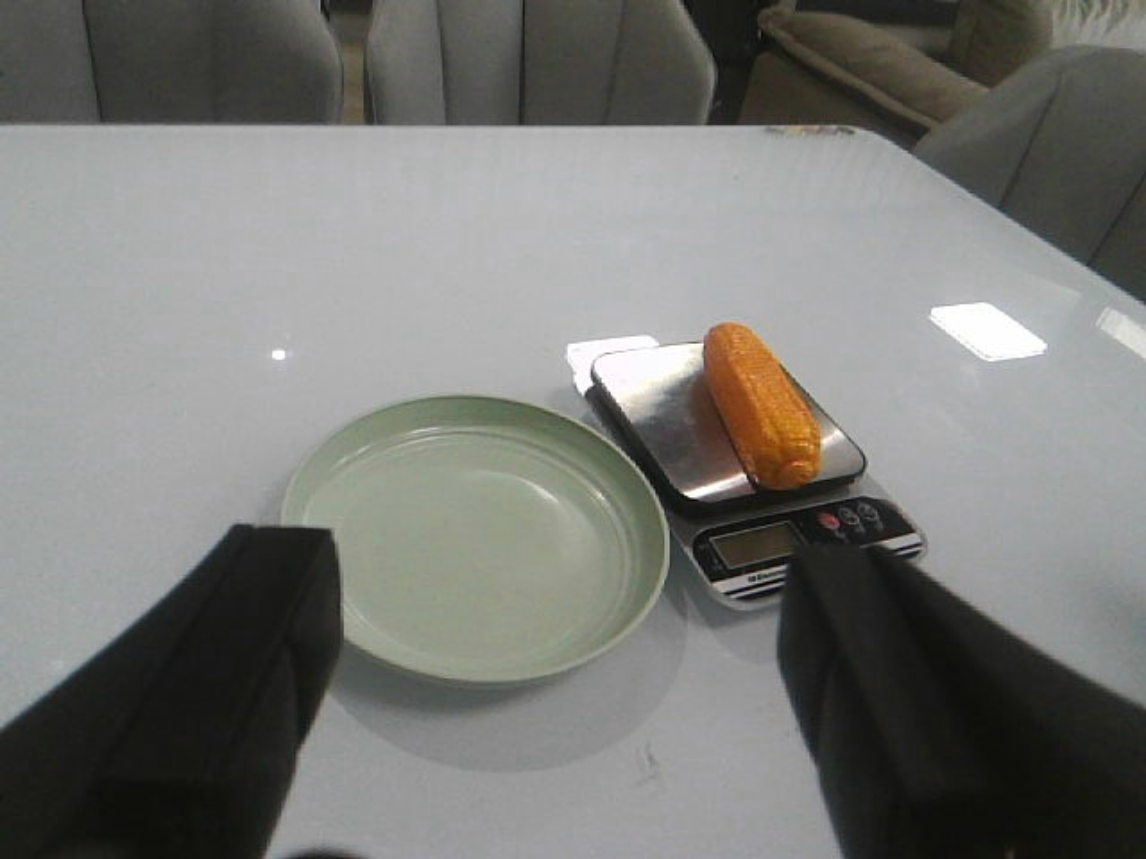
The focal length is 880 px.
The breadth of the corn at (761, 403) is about 1.8 inches.
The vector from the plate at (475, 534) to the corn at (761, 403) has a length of 6.8 inches.
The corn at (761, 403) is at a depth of 19.3 inches.
